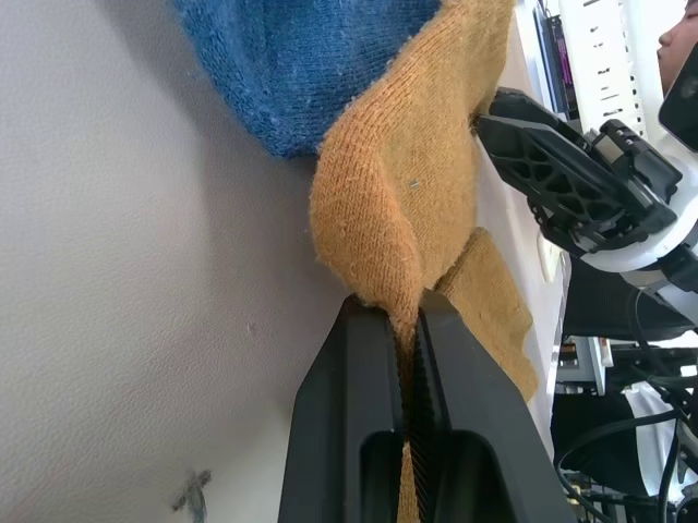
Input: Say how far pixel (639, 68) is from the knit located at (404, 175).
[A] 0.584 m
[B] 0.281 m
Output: B
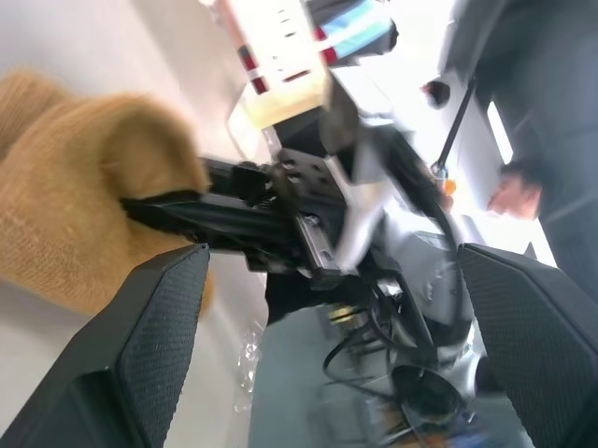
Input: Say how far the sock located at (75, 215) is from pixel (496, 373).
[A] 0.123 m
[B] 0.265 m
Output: A
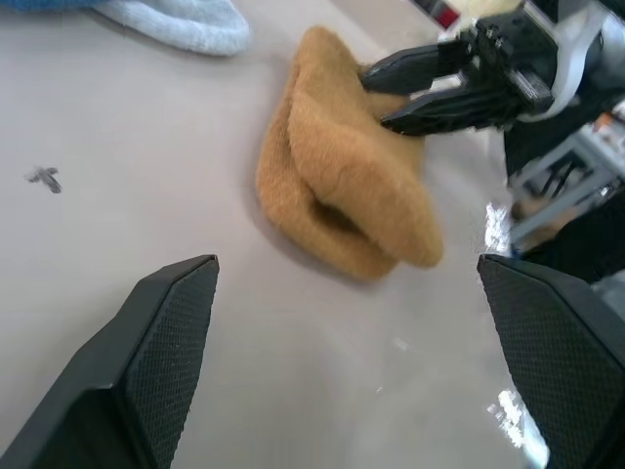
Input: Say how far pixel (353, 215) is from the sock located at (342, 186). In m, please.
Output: 0.012 m
